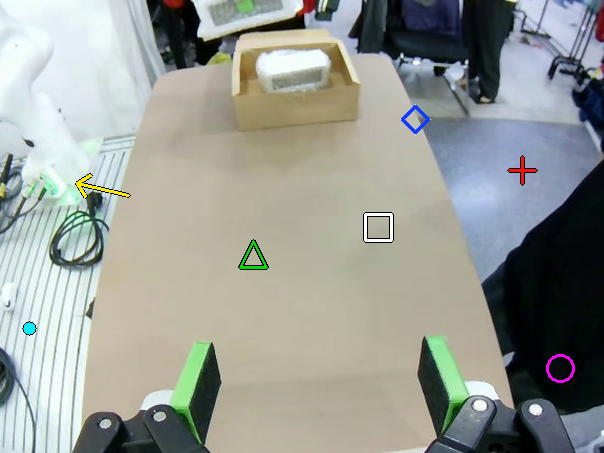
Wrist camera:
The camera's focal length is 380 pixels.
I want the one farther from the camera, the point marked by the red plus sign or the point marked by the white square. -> the point marked by the red plus sign
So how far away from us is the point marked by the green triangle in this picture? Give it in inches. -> roughly 22.8 inches
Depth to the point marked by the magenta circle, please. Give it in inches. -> roughly 19.9 inches
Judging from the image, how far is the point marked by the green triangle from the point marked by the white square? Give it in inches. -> roughly 7.9 inches
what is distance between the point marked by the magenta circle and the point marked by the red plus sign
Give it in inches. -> roughly 68.7 inches
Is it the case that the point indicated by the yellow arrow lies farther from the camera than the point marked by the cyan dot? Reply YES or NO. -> YES
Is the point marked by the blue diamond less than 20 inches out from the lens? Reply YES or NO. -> NO
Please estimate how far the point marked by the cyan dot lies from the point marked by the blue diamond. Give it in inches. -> roughly 36.8 inches
